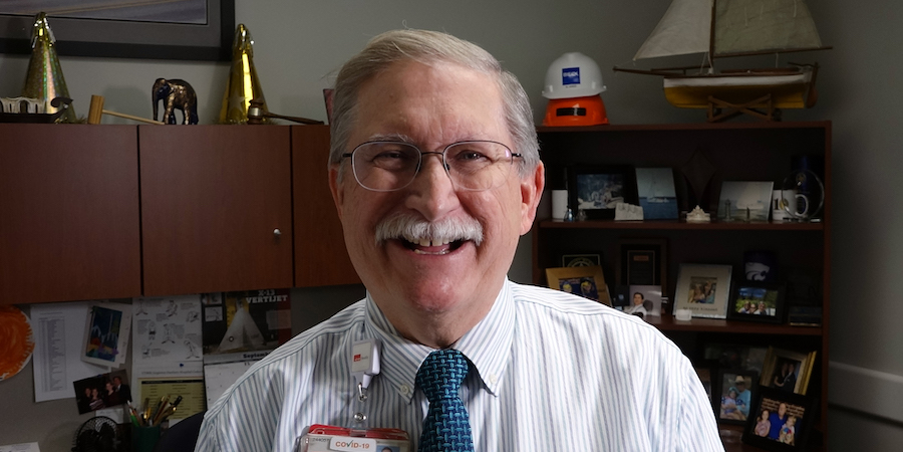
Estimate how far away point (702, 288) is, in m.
2.652
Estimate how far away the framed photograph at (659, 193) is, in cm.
270.3
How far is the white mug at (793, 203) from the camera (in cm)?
246.1
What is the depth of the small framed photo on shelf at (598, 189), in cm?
271.5
